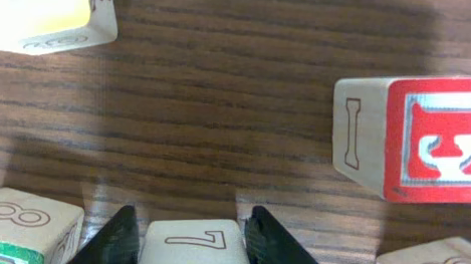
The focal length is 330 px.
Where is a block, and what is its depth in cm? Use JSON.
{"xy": [420, 135], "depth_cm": 7.8}
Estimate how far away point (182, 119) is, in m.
0.109
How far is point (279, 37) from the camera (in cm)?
10.7
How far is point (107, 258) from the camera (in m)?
0.068
